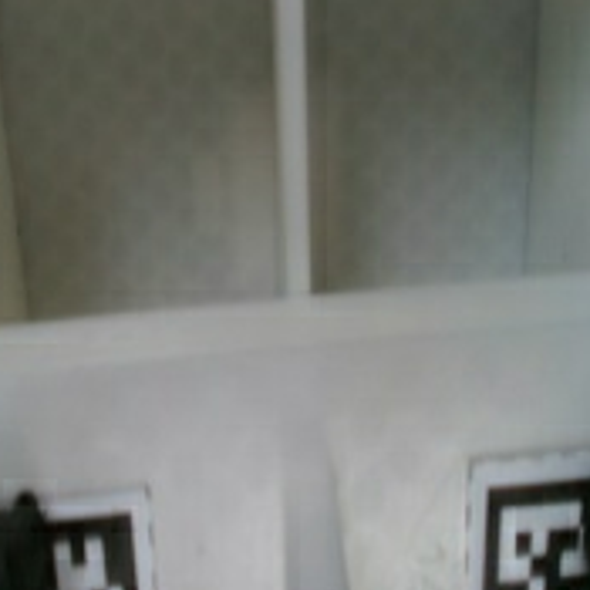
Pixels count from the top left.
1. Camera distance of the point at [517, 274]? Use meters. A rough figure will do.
0.14 m
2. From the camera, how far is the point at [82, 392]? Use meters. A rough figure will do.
0.07 m
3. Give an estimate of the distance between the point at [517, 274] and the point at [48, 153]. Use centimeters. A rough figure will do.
12 cm
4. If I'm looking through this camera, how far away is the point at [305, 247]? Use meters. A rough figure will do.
0.13 m
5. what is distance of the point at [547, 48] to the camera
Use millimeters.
123 mm
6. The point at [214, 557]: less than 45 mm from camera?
nope
